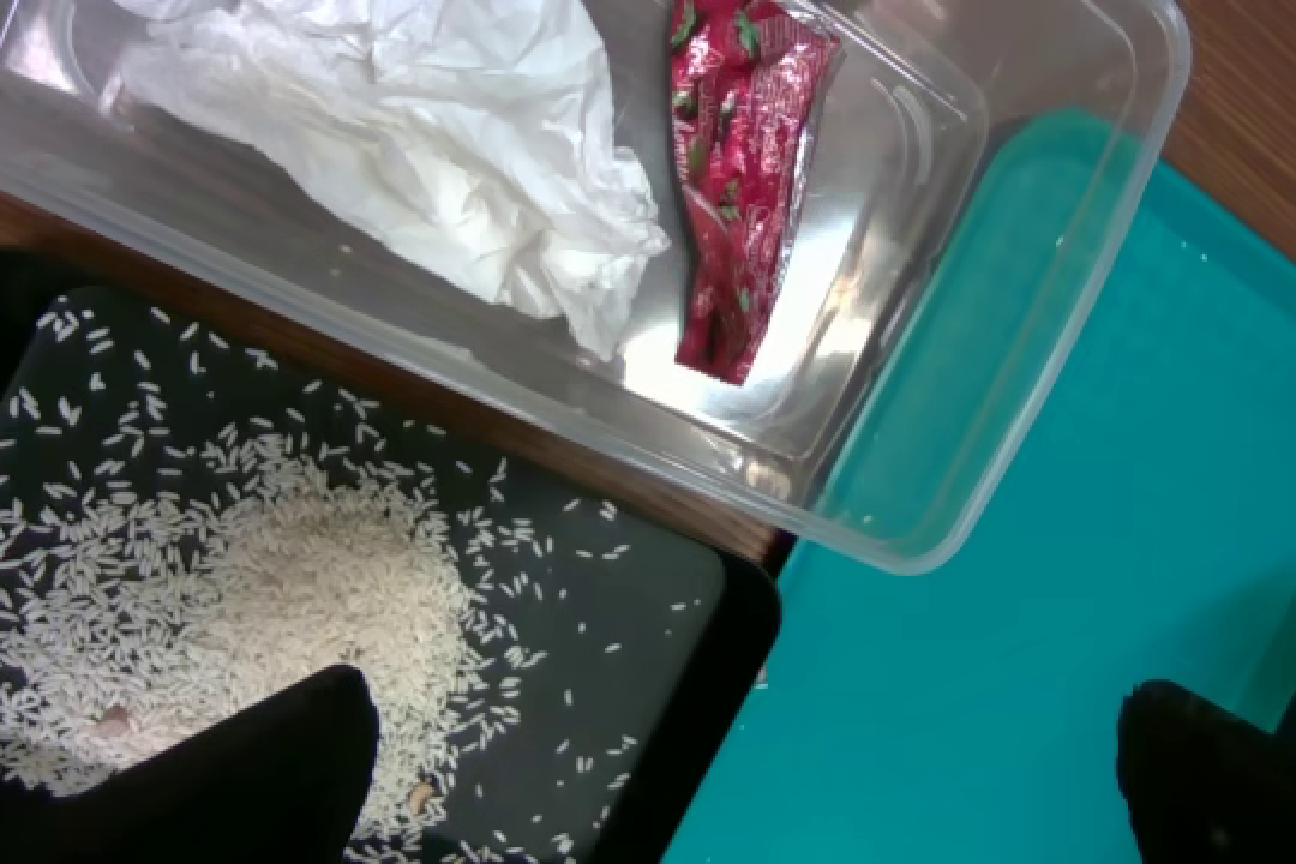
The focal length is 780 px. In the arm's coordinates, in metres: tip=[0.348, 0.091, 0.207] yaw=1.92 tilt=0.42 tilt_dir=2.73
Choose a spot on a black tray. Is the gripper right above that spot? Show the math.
Black tray: pixel (666, 661)
Spot straight below the gripper: (584, 443)
Error right in the picture ≈ 0.032 m
Error up in the picture ≈ -0.095 m
Picture right, in the arm's axes = (cos(yaw), sin(yaw)) = (cos(1.92), sin(1.92)) = (-0.342, 0.940)
Picture up, in the arm's axes = (-sin(yaw), cos(yaw)) = (-0.940, -0.342)
Move = error right × picture right + error up × picture up = 0.032 × (-0.342, 0.940) + (-0.095) × (-0.940, -0.342) = (0.078, 0.063) m
New position = tip + move = (0.348, 0.091) + (0.078, 0.063) = (0.426, 0.154) m
Distance to move = √(0.078² + 0.063²) = 0.100 m
Lined up (within 0.02 m)? 0.100 ≥ 0.02, so no
